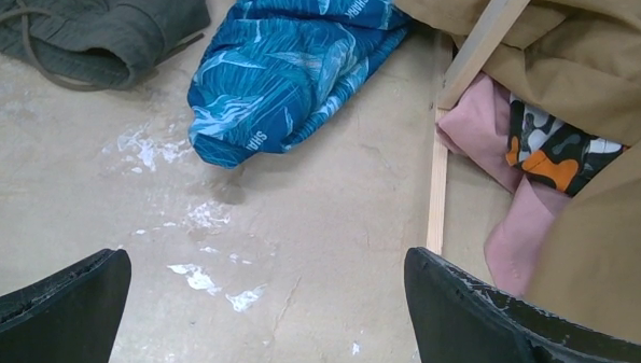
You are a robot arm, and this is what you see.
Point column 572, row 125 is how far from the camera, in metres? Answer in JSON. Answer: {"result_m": 0.346}
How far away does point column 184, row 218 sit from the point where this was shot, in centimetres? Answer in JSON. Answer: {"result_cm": 35.8}
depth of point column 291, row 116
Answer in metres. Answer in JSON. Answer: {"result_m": 0.343}
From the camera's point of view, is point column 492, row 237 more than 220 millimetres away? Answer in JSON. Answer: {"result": true}
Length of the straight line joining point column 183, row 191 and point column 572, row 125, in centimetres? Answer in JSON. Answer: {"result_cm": 29.7}
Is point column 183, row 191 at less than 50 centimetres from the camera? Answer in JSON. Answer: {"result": true}
